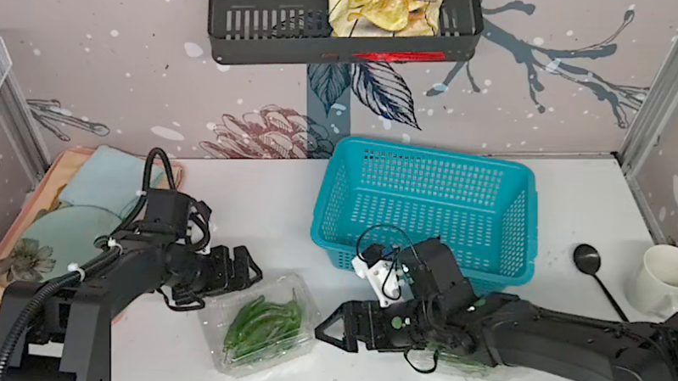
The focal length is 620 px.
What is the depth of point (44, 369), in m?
0.53
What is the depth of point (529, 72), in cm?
113.0
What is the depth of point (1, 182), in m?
1.14
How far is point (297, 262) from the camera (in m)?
1.07
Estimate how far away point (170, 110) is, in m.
1.18
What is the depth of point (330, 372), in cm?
94.2
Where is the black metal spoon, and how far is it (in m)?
(585, 256), 1.054 m
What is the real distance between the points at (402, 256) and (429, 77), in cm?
49.5
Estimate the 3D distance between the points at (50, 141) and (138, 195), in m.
0.50
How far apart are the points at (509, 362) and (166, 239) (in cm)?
42.1
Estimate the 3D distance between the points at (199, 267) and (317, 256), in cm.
25.7
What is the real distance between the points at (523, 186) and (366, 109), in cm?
32.5
